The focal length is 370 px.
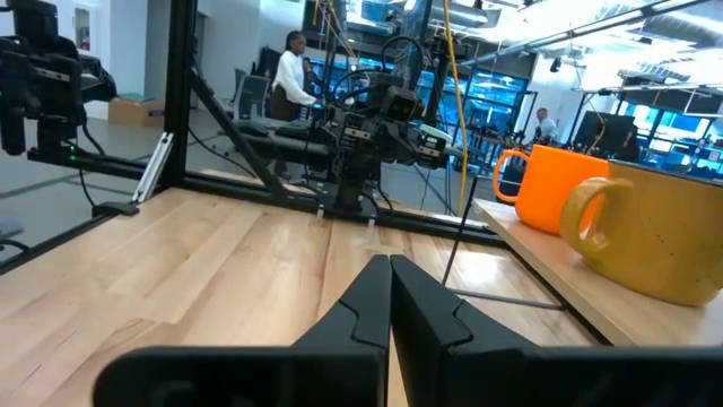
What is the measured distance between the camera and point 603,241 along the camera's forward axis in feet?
1.011

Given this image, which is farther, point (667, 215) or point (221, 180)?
point (221, 180)

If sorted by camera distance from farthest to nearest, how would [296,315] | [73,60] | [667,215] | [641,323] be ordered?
[73,60] → [296,315] → [667,215] → [641,323]

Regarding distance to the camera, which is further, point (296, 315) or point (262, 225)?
point (262, 225)

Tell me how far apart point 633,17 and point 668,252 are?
4.967 m

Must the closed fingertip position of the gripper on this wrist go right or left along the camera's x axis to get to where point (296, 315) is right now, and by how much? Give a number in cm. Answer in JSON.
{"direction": "left", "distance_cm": 8.2}

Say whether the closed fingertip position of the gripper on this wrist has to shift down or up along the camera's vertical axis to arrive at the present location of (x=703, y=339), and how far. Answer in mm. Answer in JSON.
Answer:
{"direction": "down", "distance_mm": 69}

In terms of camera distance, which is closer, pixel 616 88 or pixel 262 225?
pixel 262 225

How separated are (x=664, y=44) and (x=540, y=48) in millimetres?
1329

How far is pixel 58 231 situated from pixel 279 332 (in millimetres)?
377

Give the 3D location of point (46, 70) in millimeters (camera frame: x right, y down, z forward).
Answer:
(-572, -247, 668)

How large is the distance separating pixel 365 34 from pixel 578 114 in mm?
2940

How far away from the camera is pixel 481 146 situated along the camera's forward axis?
5012 mm

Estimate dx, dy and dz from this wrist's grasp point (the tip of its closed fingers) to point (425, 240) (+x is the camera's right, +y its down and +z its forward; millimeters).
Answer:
(125, 53, 641)

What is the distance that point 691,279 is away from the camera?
275 mm

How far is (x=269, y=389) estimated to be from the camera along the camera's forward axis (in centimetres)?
3.7

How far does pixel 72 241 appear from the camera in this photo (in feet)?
1.546

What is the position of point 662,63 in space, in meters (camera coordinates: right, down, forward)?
(3.593, -1.671, 4.309)

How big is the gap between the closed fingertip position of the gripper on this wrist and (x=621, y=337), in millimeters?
203

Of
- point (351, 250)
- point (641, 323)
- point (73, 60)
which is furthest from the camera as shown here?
point (73, 60)

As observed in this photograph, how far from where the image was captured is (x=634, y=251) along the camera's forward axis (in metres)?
0.288

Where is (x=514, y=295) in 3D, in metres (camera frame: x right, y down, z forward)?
(0.250, 0.145, 0.589)

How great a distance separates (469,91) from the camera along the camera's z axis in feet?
16.237

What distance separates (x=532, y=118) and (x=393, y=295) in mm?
5361

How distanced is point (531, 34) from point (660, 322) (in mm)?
5345

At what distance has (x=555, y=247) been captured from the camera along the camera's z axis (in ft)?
1.209

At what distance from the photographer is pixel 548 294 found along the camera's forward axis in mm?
619
